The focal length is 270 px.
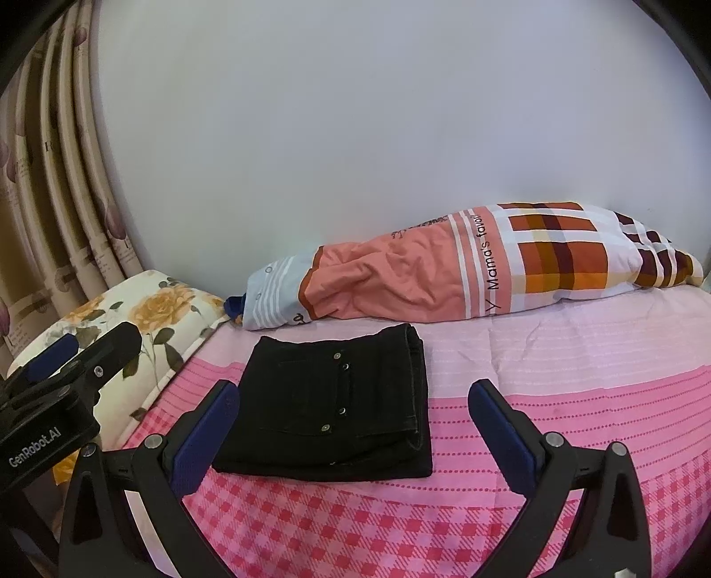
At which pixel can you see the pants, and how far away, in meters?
(329, 409), 0.266 meters

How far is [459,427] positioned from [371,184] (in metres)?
0.396

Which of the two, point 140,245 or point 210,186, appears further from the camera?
point 140,245

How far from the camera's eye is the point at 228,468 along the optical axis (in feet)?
0.806

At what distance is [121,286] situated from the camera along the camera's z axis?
1.696ft

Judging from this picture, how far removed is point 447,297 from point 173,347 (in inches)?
18.68

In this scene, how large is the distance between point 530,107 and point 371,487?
571 millimetres

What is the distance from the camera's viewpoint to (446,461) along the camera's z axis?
8.61 inches

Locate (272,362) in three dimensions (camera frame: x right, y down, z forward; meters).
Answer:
(-0.108, 0.078, 0.342)

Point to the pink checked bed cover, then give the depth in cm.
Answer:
(556, 378), 24.7 cm

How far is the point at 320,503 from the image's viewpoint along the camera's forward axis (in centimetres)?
20.8

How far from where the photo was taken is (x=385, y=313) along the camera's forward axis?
426 mm

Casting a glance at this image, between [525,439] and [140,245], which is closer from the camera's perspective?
[525,439]

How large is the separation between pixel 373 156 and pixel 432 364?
1.126 ft

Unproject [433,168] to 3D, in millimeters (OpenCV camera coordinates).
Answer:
(129, -223, 403)

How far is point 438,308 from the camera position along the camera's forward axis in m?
0.387

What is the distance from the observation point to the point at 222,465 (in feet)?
0.812

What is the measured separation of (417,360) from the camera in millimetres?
289

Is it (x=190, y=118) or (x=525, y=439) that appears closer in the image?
(x=525, y=439)

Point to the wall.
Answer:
(356,134)
